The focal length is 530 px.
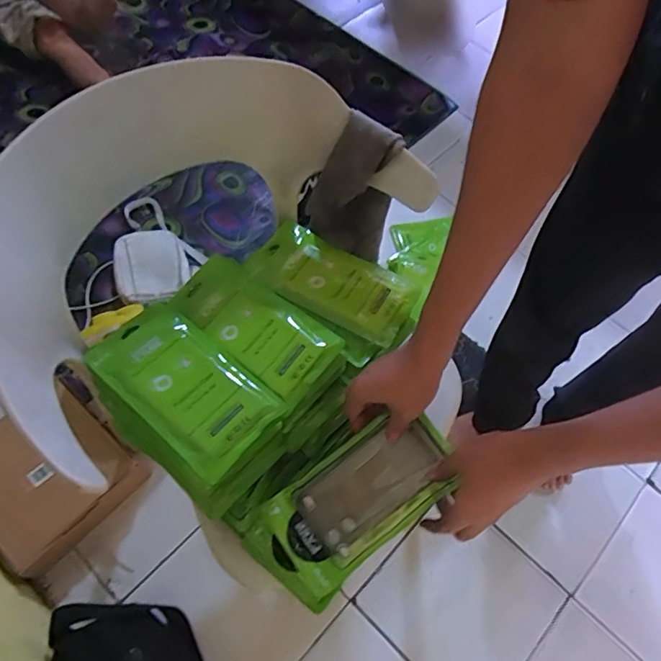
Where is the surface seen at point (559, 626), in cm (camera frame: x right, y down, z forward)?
(43.1, 55.9, 99.5)

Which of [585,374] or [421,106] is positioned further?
[421,106]

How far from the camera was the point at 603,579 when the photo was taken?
1030 mm

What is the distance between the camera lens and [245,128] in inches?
25.52

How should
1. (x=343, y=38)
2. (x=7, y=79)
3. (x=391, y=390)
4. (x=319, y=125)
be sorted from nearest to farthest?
(x=391, y=390) → (x=319, y=125) → (x=7, y=79) → (x=343, y=38)

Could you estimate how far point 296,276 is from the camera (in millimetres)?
681

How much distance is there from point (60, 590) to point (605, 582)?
1.031m

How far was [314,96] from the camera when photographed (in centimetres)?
61.6

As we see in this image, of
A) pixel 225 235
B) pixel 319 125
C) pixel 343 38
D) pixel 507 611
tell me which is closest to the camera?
pixel 319 125

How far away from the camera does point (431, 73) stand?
1837mm

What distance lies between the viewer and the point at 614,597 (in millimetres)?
1016

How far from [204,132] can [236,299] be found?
0.203 m

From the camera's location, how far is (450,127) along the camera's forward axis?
61.22 inches

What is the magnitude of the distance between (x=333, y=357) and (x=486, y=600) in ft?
2.380

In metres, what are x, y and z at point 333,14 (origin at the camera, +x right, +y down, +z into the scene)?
(0.011, -1.098, 1.830)

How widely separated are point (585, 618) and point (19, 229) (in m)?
1.129

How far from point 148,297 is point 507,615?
989 millimetres

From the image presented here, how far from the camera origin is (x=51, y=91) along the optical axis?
1514 millimetres

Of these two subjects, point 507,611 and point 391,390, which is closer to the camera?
point 391,390

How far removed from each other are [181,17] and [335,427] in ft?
5.543

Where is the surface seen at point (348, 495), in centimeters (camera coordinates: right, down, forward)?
(1.9, 17.5, 56.0)

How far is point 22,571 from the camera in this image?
0.879m

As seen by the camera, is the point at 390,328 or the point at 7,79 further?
the point at 7,79
